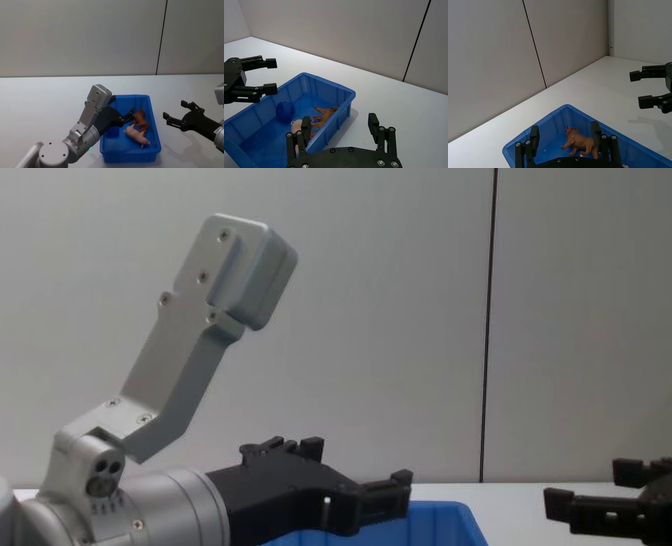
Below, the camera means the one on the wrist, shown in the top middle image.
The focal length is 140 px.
[request] How wide does the dark blue ball located at [285, 111] measure?
[A] 2.2 centimeters [B] 4.4 centimeters
[reply] [B]
